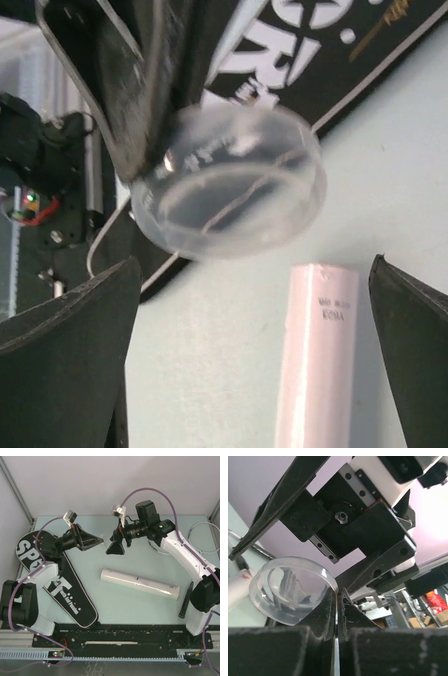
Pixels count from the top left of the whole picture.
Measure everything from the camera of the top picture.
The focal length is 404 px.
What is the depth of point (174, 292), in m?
0.463
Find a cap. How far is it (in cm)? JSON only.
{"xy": [234, 181], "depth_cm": 11.1}
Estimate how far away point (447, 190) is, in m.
0.411
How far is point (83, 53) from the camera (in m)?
0.132
